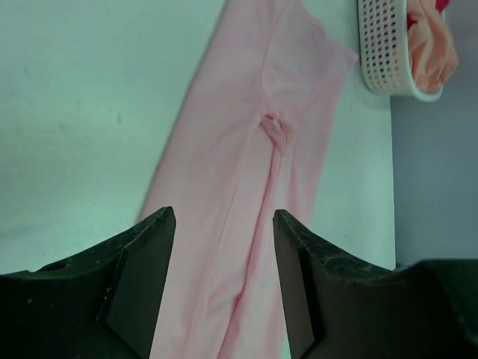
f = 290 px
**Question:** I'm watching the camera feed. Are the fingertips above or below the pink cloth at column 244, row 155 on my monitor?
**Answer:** Below

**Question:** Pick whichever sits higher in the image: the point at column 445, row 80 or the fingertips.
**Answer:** The point at column 445, row 80

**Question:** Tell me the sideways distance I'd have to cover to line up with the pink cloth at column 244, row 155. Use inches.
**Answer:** 0.7 in right

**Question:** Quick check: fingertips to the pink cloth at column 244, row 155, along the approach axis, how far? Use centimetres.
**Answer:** Roughly 16.1 cm

